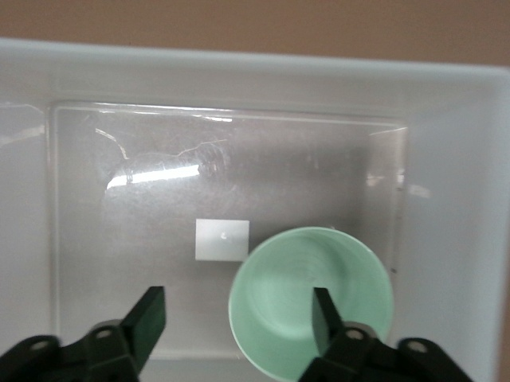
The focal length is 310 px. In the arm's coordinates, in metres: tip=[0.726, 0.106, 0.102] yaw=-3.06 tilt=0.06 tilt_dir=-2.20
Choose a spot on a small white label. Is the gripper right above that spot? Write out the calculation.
Small white label: at (220, 239)
Where the gripper would land: (240, 270)
Gap right in the image: about -0.017 m
Gap up in the image: about 0.020 m
Image right, in the arm's axes = (cos(yaw), sin(yaw)) = (cos(-3.06), sin(-3.06)) = (-0.997, -0.082)
Image up, in the arm's axes = (-sin(yaw), cos(yaw)) = (0.082, -0.997)
Move = gap right * image right + gap up * image up = -0.017 * (-0.997, -0.082) + 0.020 * (0.082, -0.997) = (0.019, -0.019) m
Target = tip + move = (0.726, 0.106) + (0.019, -0.019) = (0.745, 0.087) m
Length of the move = sqrt(0.019^2 + (-0.019)^2) = 0.027 m
Lined up (within 0.02 m)? 0.027 >= 0.02, so no
